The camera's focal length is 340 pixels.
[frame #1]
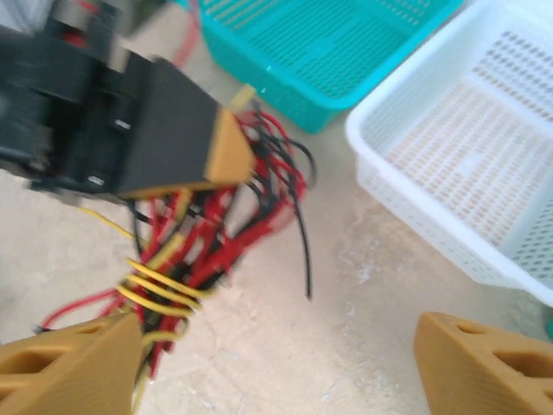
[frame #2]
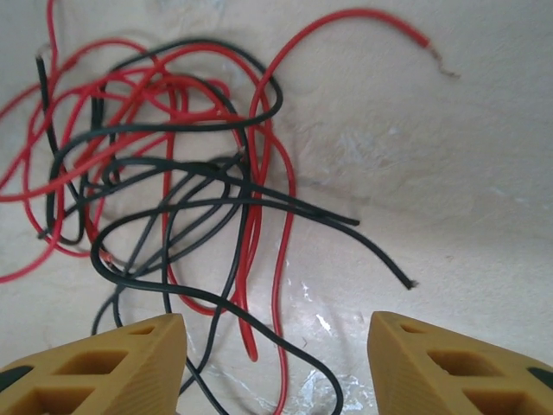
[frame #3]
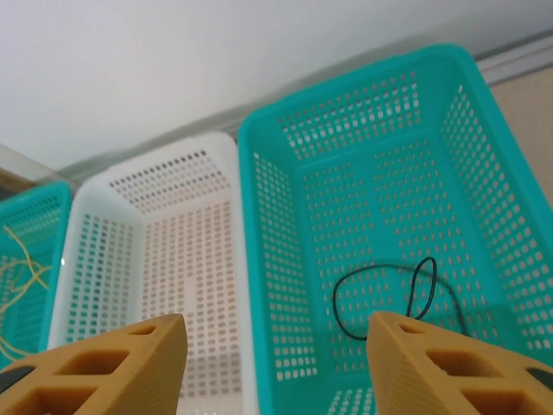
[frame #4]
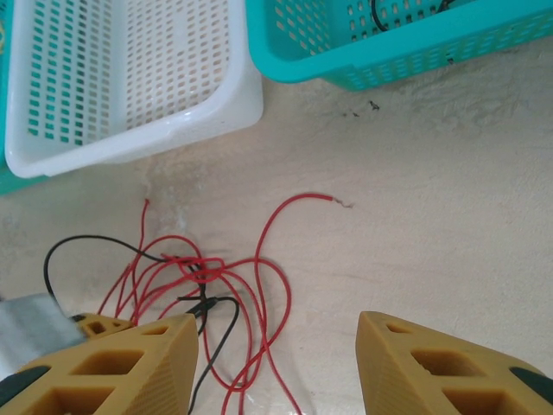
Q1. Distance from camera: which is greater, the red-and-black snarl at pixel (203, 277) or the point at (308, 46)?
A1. red-and-black snarl at pixel (203, 277)

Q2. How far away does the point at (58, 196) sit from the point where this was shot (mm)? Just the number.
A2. 448

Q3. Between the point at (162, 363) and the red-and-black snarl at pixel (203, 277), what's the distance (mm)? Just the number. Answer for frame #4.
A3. 267

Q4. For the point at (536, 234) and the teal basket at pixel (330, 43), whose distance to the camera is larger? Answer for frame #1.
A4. teal basket at pixel (330, 43)

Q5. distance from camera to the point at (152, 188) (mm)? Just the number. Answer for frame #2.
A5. 195

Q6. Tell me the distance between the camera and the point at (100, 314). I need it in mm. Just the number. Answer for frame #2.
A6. 214

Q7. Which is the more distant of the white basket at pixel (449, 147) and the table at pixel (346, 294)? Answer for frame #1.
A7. white basket

